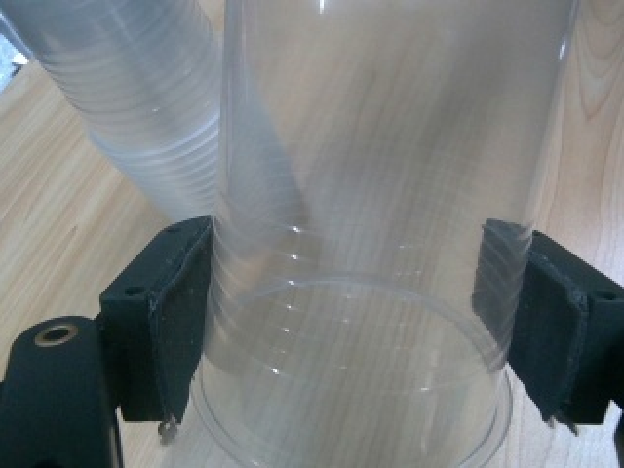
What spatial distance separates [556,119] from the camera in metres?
0.23

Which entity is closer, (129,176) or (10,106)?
(129,176)

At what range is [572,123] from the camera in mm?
230

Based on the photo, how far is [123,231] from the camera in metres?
0.27

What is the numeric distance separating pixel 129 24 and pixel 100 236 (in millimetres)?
176

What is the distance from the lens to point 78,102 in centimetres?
15.0

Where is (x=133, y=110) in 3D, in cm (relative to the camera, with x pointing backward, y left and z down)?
(-14.8, 6.3, -4.4)

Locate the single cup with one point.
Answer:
(363,293)

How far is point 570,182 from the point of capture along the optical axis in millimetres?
213

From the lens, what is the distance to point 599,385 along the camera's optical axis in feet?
0.20

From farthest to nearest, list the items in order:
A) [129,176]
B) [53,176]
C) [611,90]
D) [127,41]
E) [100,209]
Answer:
[53,176] → [100,209] → [611,90] → [129,176] → [127,41]

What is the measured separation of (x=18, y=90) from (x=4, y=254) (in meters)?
0.19

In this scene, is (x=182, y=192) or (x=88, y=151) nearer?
(x=182, y=192)

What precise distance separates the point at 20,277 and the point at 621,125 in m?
0.36

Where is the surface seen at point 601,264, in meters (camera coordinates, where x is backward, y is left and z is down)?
(-0.190, -0.130, 0.014)

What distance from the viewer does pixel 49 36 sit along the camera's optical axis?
0.13 m

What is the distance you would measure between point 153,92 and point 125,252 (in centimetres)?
14.3

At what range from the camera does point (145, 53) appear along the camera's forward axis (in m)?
0.14
